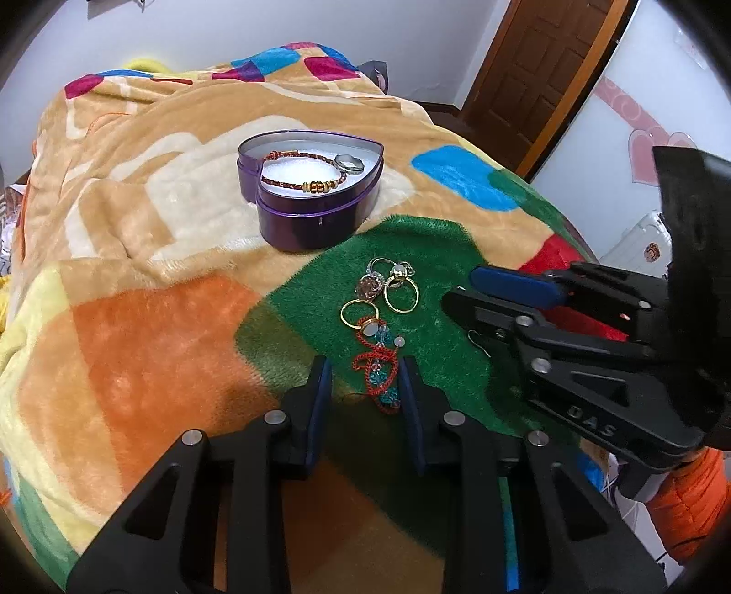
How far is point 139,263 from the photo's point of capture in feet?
0.384

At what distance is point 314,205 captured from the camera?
0.432ft

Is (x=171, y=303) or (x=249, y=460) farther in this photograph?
(x=171, y=303)

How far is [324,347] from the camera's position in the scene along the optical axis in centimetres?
12.3

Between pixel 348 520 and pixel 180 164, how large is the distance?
0.256m

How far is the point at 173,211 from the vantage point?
5.90 inches

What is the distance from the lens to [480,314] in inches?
4.95

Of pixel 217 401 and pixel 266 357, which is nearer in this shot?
pixel 217 401

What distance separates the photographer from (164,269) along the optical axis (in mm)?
124

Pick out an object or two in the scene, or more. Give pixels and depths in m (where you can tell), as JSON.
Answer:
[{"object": "braided bracelet", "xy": [304, 187]}, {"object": "red beaded string", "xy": [377, 366]}, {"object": "silver ring", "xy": [347, 163]}, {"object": "purple heart-shaped tin", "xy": [315, 229], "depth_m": 0.142}, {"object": "patchwork blanket", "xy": [160, 320], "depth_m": 0.104}]

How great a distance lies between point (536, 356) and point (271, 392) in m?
0.100

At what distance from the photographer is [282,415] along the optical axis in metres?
0.077

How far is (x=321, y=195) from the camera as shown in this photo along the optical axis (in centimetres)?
13.1

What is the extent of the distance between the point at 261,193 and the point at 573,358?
0.162 meters

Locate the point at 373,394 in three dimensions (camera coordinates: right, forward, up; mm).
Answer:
(3, 113, -42)

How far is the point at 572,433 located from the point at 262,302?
182 mm

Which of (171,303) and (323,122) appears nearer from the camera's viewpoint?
(171,303)

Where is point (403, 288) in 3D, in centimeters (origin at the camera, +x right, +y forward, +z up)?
(2.0, 14.9, 0.4)
